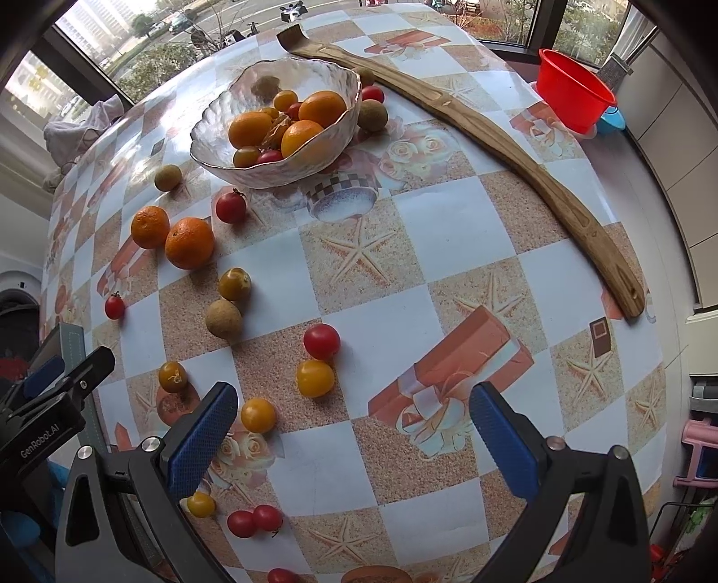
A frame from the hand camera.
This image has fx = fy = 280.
(1) hey which is further back, the tan round fruit seen at x=168, y=176 or the red tomato seen at x=322, y=341
[1] the red tomato [2] the tan round fruit
Solution: [2] the tan round fruit
(2) Tell me if the yellow tomato seen at x=315, y=375 would slide into a 0.8 cm opening without touching the sides.
[1] No [2] Yes
Solution: [1] No
(3) Grasp planning: width of the red tomato seen at x=322, y=341? [cm] No need to be exact.
Solution: 2 cm
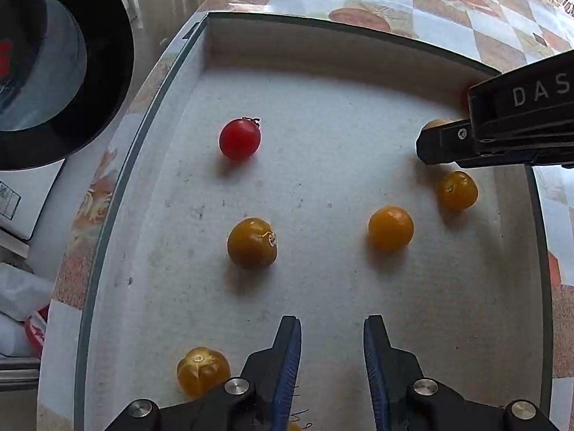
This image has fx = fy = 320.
(4) hey which is further back, the dark yellow tomato seen at x=252, y=242 or the white tray
[1] the dark yellow tomato [2] the white tray
Solution: [2] the white tray
(5) Tell me if the dark yellow tomato seen at x=252, y=242 would slide into a 4.3 cm opening without touching the sides.
[1] No [2] Yes
Solution: [2] Yes
